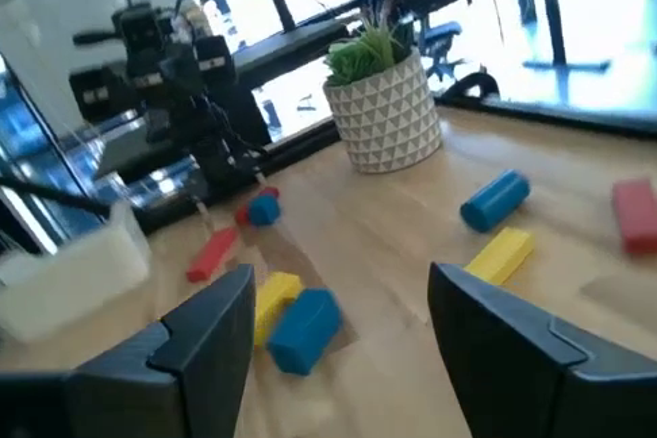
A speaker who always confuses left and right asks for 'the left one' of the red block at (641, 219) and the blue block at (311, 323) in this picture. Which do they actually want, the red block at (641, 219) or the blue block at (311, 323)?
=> The red block
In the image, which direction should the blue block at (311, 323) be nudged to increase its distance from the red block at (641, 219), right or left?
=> Left
